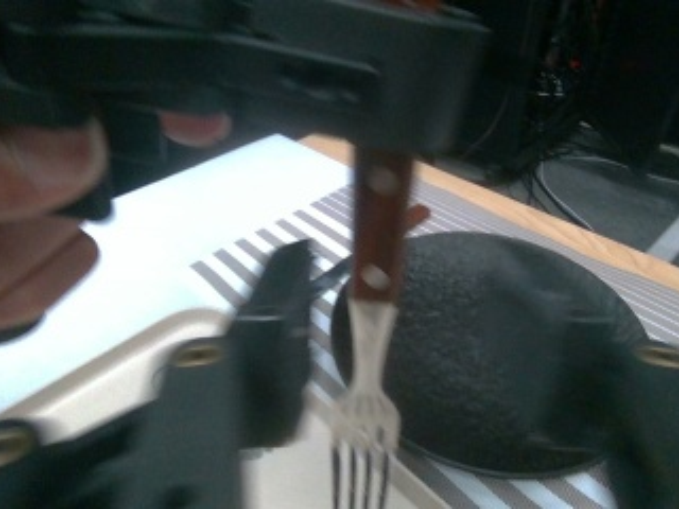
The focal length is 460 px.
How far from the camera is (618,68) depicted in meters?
1.637

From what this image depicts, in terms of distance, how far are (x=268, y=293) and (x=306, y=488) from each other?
0.190 meters

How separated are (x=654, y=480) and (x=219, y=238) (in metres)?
0.403

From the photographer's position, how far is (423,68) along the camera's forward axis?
0.061 metres

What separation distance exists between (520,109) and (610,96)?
493 mm

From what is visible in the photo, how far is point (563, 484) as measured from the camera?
0.244 m

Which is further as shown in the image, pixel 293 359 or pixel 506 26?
pixel 506 26

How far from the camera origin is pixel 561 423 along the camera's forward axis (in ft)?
0.318

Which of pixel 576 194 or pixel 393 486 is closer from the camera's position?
pixel 393 486

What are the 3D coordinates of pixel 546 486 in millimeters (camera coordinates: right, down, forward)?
(112, 126, 244)

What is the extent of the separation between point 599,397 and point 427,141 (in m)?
0.067

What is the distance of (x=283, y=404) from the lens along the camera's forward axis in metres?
0.095

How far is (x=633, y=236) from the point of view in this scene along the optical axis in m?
1.430

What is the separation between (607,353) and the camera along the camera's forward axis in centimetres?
9.2

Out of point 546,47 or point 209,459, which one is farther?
point 546,47

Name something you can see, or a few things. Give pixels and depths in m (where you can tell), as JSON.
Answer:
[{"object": "fork", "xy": [370, 319], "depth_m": 0.102}, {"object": "plate", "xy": [499, 350]}]

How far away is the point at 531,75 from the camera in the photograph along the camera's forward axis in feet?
4.747

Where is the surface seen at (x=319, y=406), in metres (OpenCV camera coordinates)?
(-0.012, 0.092, 0.281)
